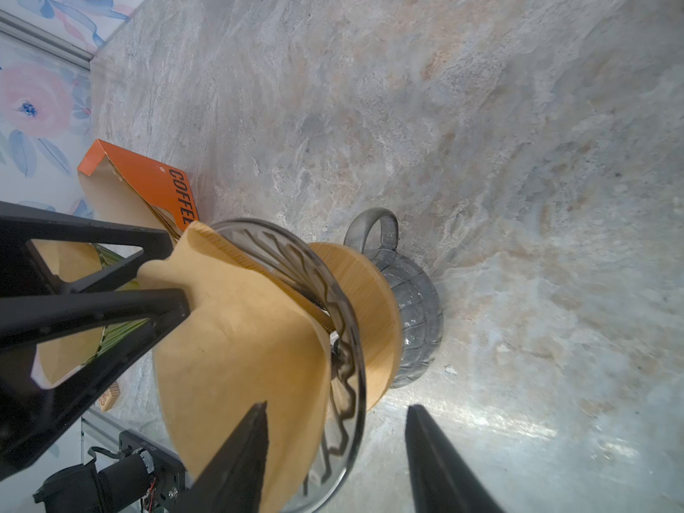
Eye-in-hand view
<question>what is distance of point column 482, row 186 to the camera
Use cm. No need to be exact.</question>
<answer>23cm</answer>
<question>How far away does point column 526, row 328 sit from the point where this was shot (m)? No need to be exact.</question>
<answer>0.21m</answer>
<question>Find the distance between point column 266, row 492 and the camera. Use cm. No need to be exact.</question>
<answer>7cm</answer>
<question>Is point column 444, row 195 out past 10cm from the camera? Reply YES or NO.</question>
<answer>YES</answer>
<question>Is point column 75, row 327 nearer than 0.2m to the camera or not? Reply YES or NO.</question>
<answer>YES</answer>
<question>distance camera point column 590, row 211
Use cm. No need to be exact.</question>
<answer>19cm</answer>
